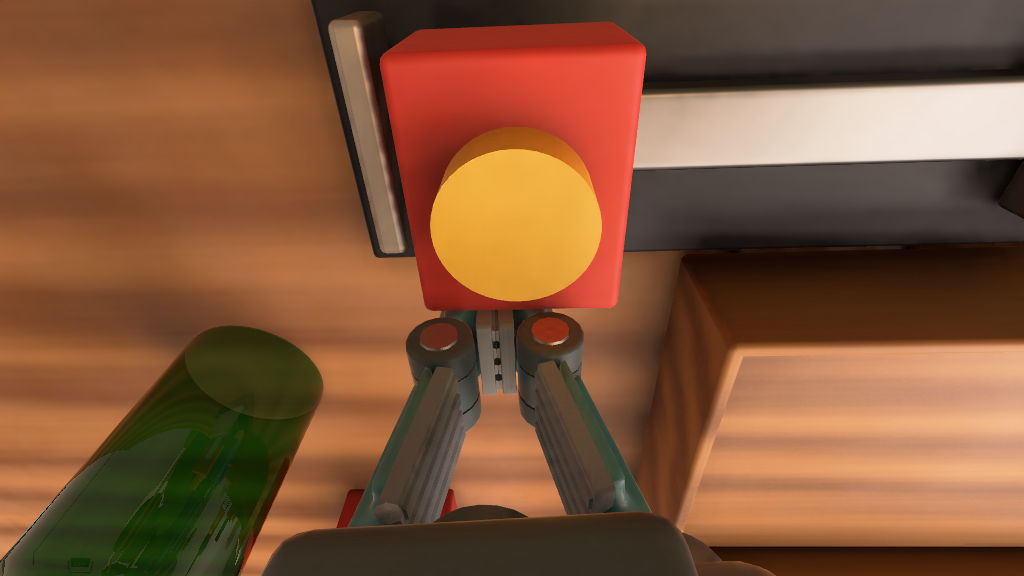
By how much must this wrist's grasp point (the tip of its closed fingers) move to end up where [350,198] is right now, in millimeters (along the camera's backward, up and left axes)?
(-21, 31, 50)

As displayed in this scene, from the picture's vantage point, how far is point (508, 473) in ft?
0.82

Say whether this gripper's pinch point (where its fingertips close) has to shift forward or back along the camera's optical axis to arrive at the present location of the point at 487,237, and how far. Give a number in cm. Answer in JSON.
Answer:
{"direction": "back", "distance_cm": 5.4}

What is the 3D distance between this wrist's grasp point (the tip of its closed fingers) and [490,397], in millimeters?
93

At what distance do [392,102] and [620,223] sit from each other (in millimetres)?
49

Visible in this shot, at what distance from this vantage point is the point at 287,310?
0.19 meters

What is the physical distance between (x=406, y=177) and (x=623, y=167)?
41 millimetres

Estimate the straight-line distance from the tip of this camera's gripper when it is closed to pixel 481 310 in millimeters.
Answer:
27

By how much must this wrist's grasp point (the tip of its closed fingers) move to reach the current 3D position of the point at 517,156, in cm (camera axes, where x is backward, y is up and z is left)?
(6.3, 2.1, -0.6)

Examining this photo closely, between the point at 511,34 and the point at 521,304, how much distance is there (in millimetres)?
55

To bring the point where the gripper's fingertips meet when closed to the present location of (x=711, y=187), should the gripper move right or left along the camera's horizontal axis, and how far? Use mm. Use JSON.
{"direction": "right", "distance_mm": 67}

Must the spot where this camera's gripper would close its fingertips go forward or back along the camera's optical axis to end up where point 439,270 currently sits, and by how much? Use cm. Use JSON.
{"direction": "back", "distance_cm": 3.5}

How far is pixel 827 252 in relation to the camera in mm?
163

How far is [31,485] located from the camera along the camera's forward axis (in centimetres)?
26.6

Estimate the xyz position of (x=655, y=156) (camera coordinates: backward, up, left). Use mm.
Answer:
(-127, 36, -39)

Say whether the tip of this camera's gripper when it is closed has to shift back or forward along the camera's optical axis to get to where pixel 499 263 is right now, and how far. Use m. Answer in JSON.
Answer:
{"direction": "back", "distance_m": 0.051}

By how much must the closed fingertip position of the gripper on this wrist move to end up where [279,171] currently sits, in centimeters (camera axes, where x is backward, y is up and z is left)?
(-1.6, 3.9, 7.2)

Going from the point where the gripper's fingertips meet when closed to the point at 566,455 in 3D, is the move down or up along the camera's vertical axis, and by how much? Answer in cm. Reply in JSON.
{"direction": "down", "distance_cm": 3.0}

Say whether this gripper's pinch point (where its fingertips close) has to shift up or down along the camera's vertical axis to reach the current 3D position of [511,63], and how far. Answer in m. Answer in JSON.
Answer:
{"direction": "up", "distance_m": 0.037}

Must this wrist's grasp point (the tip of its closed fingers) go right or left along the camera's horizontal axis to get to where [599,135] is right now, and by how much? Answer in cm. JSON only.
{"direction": "right", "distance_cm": 2.0}
